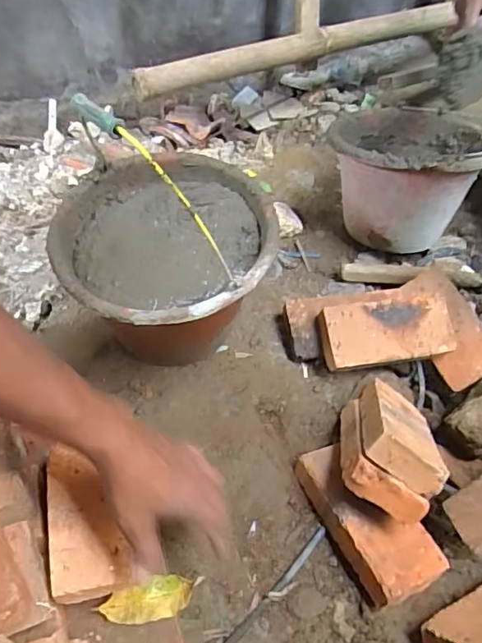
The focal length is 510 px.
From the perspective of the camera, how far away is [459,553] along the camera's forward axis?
651 millimetres

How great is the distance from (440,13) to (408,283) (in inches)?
35.39

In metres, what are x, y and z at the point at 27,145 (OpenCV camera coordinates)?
(-0.511, -0.420, 1.241)

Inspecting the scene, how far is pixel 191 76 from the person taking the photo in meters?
1.158

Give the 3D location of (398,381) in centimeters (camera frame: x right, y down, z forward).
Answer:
(25.9, 9.9, 83.1)

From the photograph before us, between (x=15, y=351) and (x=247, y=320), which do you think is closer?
(x=15, y=351)

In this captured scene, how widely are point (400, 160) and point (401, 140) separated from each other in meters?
0.241

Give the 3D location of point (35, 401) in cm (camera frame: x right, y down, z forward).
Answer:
(-15.1, 5.9, 37.3)

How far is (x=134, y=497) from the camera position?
16.56 inches

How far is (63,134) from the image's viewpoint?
1289 millimetres

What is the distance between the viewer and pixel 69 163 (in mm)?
1185

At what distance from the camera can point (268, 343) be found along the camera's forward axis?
826 mm

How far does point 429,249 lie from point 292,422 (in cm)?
48.0

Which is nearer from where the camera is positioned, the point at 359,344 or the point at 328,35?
the point at 359,344

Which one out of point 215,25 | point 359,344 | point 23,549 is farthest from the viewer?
point 215,25

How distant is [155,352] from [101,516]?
0.288m

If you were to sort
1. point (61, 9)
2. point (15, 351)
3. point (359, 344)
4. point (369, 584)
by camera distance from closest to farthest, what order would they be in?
1. point (15, 351)
2. point (369, 584)
3. point (359, 344)
4. point (61, 9)

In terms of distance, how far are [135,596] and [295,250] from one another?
2.223 ft

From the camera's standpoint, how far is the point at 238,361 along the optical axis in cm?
77.9

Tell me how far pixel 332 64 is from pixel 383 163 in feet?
3.026

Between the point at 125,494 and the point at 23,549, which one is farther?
the point at 23,549

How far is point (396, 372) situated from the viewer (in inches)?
33.28

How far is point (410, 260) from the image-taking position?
0.993 metres
